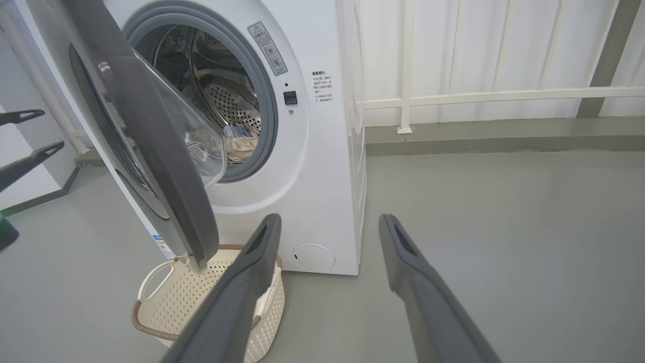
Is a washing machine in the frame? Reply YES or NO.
YES
